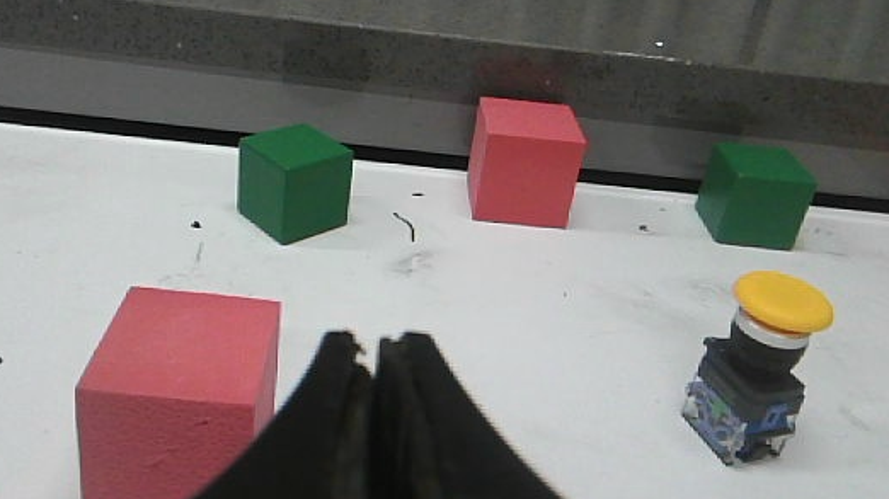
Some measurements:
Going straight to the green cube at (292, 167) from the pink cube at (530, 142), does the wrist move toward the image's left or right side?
left
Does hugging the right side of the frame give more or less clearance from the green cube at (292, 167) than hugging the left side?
more
